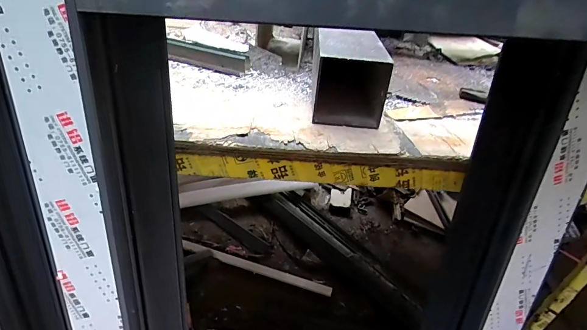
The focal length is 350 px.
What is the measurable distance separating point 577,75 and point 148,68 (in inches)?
12.43

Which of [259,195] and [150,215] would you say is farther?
[259,195]

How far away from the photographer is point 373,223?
4.166ft

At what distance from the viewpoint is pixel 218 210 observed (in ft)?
4.20

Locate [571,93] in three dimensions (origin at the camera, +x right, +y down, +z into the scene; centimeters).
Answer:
(21.1, -5.4, 26.3)

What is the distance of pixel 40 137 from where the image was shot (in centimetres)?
20.9

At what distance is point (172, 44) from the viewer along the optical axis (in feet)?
1.95

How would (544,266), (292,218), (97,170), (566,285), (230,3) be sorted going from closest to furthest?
(230,3), (97,170), (544,266), (566,285), (292,218)

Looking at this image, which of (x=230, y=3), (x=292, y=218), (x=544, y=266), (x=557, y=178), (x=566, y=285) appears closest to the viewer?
(x=230, y=3)

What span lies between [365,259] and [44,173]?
101.3 centimetres

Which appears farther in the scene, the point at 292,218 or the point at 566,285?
the point at 292,218

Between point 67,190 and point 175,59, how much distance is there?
414 mm

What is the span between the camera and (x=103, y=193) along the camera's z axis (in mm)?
223

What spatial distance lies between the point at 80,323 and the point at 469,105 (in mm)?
528

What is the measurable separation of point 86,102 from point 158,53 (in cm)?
6.7

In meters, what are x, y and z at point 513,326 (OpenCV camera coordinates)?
(0.227, 0.167, 0.360)

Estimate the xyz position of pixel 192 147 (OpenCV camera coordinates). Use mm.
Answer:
(-100, -18, 346)

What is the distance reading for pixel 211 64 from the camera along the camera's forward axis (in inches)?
22.84

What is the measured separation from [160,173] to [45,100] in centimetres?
9.8

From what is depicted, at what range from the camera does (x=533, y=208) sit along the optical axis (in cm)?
30.1

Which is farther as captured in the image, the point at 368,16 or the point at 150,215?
the point at 150,215

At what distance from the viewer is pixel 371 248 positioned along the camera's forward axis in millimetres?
1164

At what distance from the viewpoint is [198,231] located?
119.0 cm
